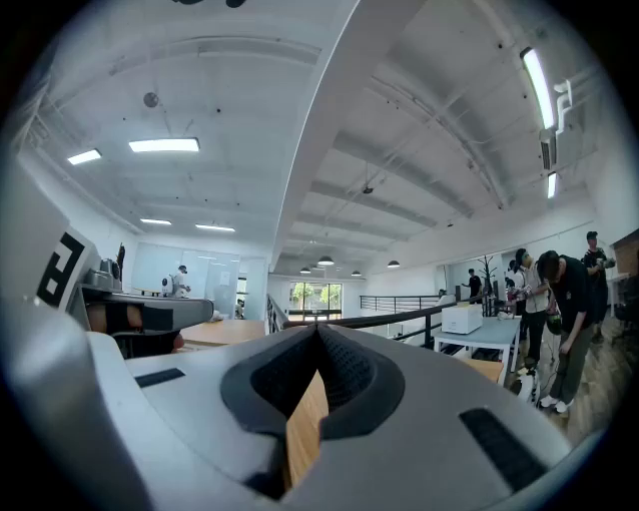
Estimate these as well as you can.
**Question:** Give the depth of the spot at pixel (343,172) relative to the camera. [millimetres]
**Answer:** 2607 millimetres.

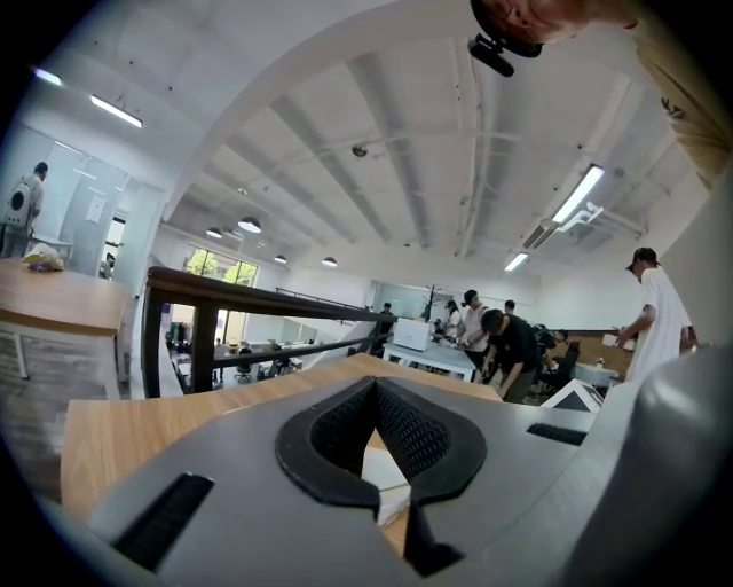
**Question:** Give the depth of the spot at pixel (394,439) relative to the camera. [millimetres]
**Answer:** 78 millimetres.

